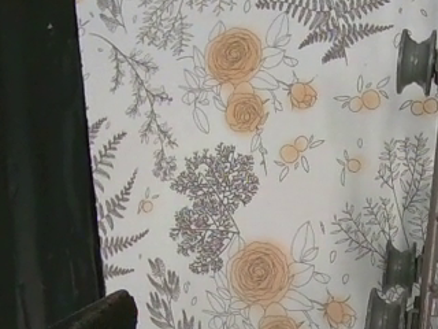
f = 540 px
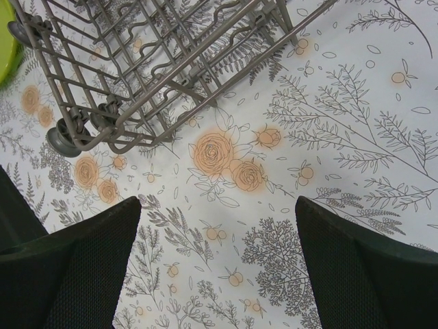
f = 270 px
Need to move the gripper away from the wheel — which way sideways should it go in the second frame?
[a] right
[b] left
[a] right
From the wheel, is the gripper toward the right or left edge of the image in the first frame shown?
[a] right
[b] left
[b] left
